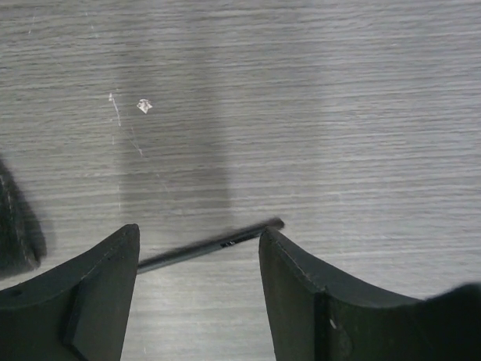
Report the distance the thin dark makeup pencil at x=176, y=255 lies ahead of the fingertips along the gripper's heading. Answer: 20 millimeters
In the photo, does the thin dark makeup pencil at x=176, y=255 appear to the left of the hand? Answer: yes
